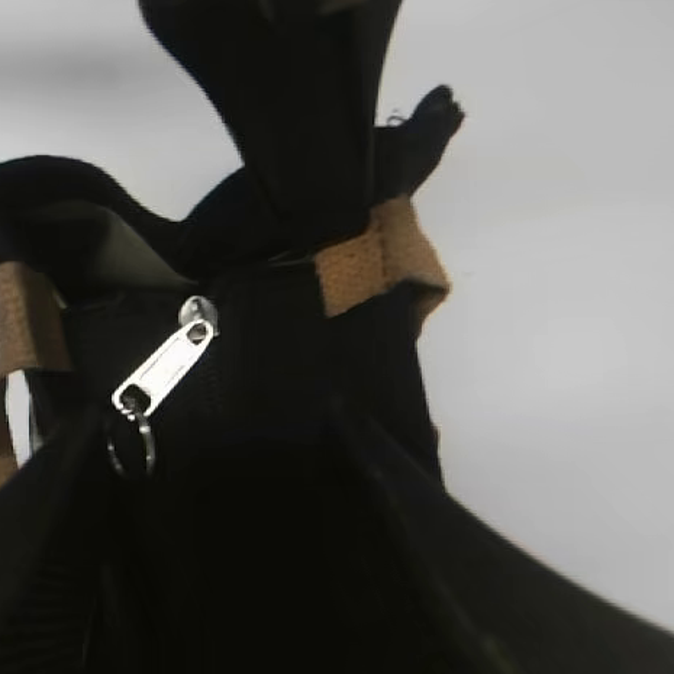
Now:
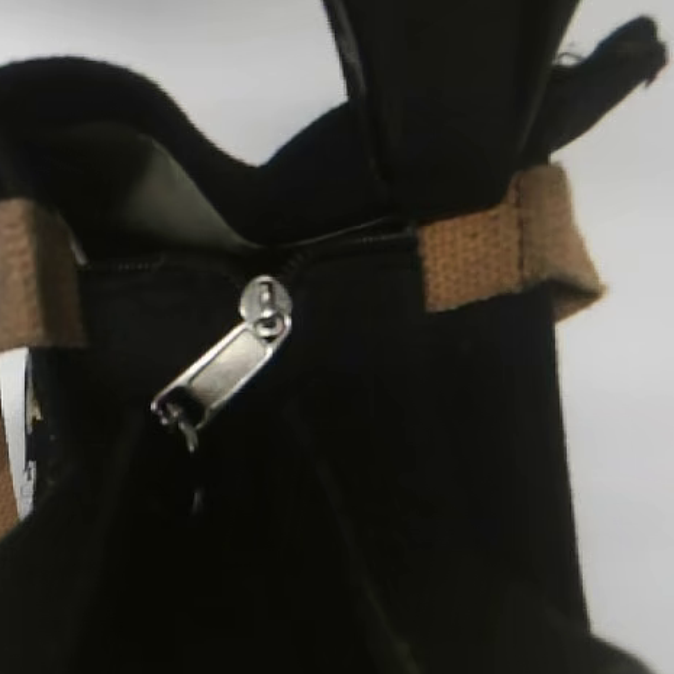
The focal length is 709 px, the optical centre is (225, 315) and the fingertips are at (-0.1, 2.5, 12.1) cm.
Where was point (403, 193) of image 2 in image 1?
[293, 229]
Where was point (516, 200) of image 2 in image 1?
[378, 226]
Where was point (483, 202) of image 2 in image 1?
[354, 230]
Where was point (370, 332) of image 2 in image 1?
[283, 331]
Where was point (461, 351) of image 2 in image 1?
[351, 339]
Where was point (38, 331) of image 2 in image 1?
[31, 356]
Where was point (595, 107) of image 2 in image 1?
[425, 156]
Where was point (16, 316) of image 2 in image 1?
[15, 346]
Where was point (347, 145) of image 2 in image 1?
[249, 197]
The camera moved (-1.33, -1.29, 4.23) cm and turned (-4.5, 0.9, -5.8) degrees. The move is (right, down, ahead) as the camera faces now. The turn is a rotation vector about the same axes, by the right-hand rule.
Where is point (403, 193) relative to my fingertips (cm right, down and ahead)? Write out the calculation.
Match in image 1: (293, 229)
Lens distortion: small
Corrected for the turn = (293, 229) rotated by (4.5, -0.9, 5.8) degrees = (294, 179)
Shift in x = 294 − 403 = -109 px
Pixels from centre = 294 − 225 = 69 px
Depth = (focal length × move right − pixels from centre × move ahead) / shift = (709 × (-1.33) − 69 × 4.23) / (-109) = (-942.97 − 291.87) / (-109) = -1234.84 / (-109) = 11.3 cm
Right of the camera = (x − centre x) × depth / focal length = (403 − 225) × 11.3 / 709 = 2.8 cm
Down from the camera = (y − centre y) × depth / focal length = (193 − 315) × 11.3 / 709 = -1.9 cm
Offset = (right, down, depth) − fingertips = (2.8, -1.9, 11.3) − (-0.1, 2.5, 12.1) = (2.9, -4.4, -0.8) cm
Between the fingers? no
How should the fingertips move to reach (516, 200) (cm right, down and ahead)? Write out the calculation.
Match in image 1: (378, 226)
Lens distortion: small
Corrected for the turn = (378, 226) rotated by (4.5, -0.9, 5.8) degrees = (379, 185)
Shift in x = 379 − 516 = -137 px
Pixels from centre = 379 − 225 = 154 px
Depth = (focal length × move right − pixels from centre × move ahead) / shift = (709 × (-1.33) − 154 × 4.23) / (-137) = (-942.97 − 651.42) / (-137) = -1594.39 / (-137) = 11.6 cm
Right of the camera = (x − centre x) × depth / focal length = (516 − 225) × 11.6 / 709 = 4.8 cm
Down from the camera = (y − centre y) × depth / focal length = (200 − 315) × 11.6 / 709 = -1.9 cm
Offset = (right, down, depth) − fingertips = (4.8, -1.9, 11.6) − (-0.1, 2.5, 12.1) = (4.9, -4.4, -0.5) cm
Between the fingers? no
